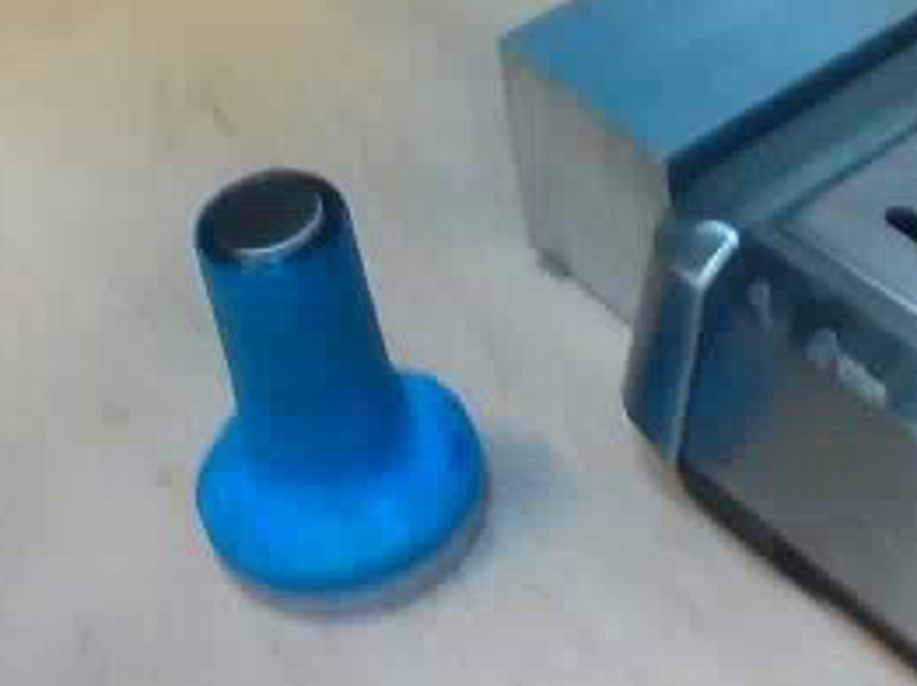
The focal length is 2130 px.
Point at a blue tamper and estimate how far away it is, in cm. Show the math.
Location: (341, 481)
Edges: (341, 197), (341, 607)
Span in pixels = 607 - 197 = 410 px
Physical span ≈ 7.1 cm
Depth = focal length * physical span / span in pixels = 2130 * 7.1 / 410 = 36.9 cm
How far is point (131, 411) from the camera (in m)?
0.409
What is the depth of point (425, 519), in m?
0.361
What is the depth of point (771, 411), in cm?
33.7
